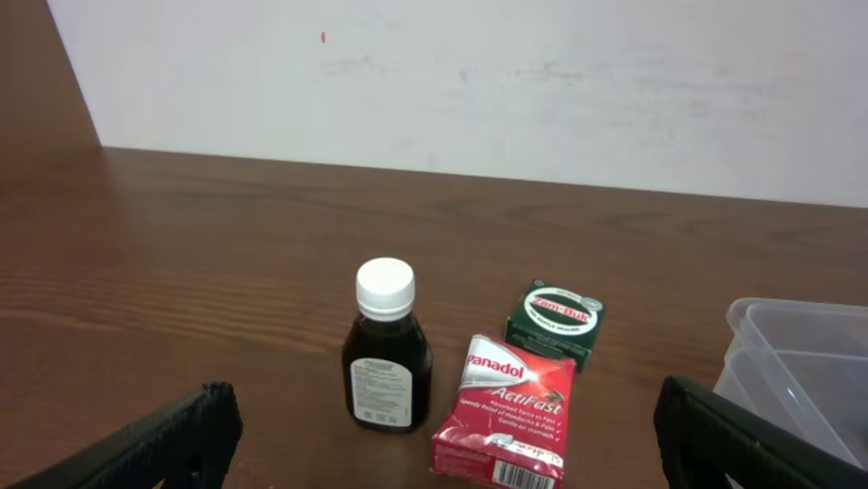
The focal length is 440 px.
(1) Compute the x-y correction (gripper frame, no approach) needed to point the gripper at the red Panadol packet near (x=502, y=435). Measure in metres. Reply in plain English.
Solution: In gripper coordinates, pointing the fingers straight at the red Panadol packet near (x=502, y=435) calls for a shift of 0.036 metres to the right and 0.123 metres down.
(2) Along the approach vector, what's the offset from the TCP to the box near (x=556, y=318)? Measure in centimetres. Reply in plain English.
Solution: The forward distance from the fingertips along the tool axis to the box near (x=556, y=318) is 20.1 centimetres.
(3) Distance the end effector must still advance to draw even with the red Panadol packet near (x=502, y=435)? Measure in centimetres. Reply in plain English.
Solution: Along where the gripper points, the separation between its tips and the red Panadol packet near (x=502, y=435) is 9.6 centimetres.
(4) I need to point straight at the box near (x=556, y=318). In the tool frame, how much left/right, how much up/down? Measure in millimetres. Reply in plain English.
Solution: In the gripper's frame, pointing the fingers straight at the box near (x=556, y=318) calls for a shift of 90 millimetres to the right and 122 millimetres down.
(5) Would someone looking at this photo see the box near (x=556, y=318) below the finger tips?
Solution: No.
